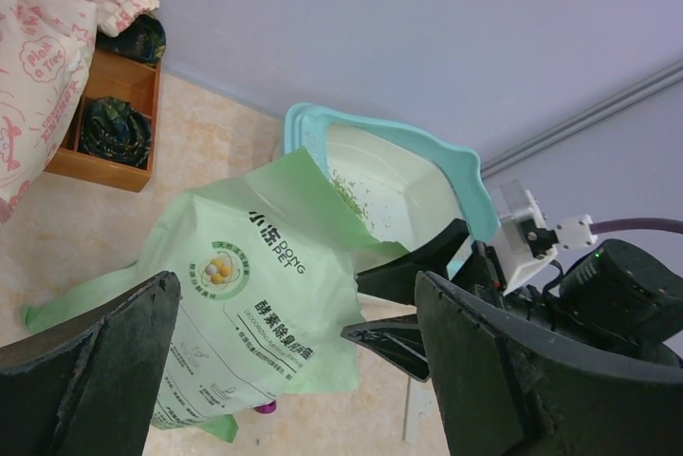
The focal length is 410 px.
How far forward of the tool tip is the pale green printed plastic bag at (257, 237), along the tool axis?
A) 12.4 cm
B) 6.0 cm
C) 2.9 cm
A
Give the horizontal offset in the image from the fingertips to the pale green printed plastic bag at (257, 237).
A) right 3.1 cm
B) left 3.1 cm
B
